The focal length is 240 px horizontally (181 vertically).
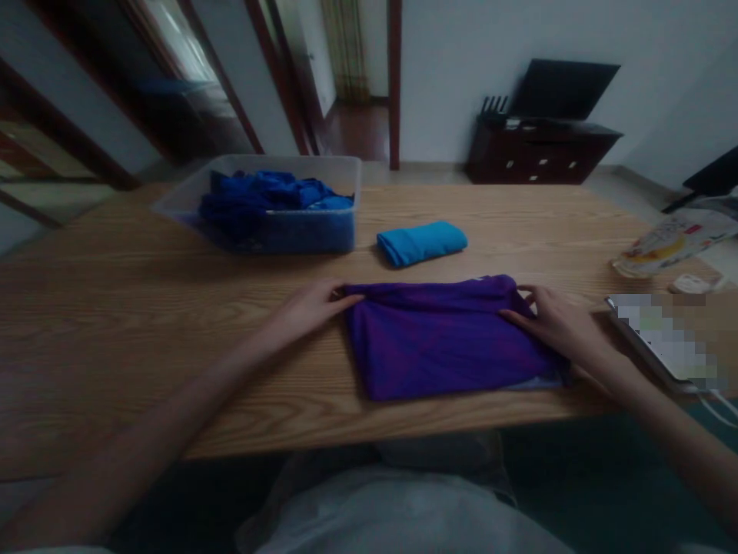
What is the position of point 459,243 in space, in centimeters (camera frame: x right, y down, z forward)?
(19.1, -9.4, 47.2)

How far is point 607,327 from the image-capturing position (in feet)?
1.081

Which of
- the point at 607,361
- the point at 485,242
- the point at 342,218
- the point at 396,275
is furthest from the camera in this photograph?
the point at 485,242

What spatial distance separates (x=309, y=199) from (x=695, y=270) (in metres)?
0.801

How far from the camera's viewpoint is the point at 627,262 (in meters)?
0.383

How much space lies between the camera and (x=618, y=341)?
315mm

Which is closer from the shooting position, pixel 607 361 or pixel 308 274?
pixel 607 361

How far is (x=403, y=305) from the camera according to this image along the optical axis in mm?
359

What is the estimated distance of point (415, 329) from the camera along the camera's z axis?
13.48 inches

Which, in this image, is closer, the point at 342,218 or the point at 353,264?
the point at 342,218

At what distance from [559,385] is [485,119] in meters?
2.505

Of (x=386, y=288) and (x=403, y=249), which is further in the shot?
(x=403, y=249)

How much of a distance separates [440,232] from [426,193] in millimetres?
302

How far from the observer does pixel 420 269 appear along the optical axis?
0.448 metres

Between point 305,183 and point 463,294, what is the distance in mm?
419

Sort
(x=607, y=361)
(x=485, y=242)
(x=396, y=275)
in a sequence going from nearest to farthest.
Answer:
(x=607, y=361) → (x=396, y=275) → (x=485, y=242)

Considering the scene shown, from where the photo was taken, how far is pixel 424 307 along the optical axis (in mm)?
358

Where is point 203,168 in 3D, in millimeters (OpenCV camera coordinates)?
(-308, -274, 514)

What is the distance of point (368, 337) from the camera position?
1.119 ft

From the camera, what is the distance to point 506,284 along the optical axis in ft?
1.243

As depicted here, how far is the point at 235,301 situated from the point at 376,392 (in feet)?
0.989

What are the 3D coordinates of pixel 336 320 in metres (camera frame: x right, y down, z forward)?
(-0.048, 0.089, 0.381)

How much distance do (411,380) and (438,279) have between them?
21.9cm
